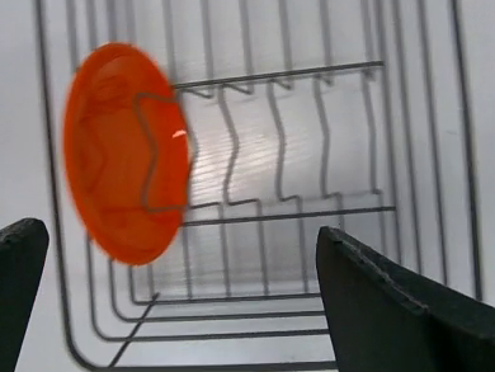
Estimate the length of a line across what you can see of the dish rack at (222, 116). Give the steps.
True size ~ 34.2 cm
Edge pixels: (47, 130), (466, 99)
Size in the image = sqrt((466 - 47)**2 + (130 - 99)**2) = 420 px
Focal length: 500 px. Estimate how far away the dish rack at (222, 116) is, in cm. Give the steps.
Depth = focal length * true size / size in the image = 500 * 34.2 / 420 = 40.7 cm
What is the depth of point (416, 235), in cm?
38.9
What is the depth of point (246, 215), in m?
0.41
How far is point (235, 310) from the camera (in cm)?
40.9
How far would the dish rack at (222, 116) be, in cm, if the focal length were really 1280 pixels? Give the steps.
Depth = focal length * true size / size in the image = 1280 * 34.2 / 420 = 104.2 cm
